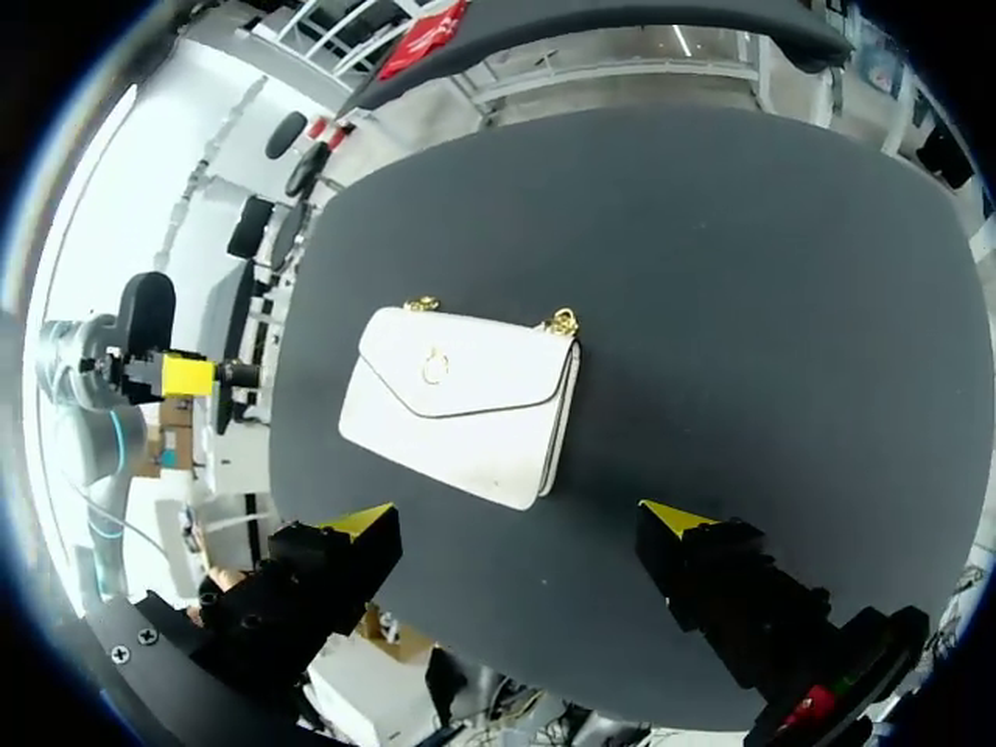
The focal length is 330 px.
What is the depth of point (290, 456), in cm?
49.8
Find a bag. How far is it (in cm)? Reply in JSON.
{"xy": [464, 400], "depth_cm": 24.2}
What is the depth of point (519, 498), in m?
0.23
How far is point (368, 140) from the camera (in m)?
2.04
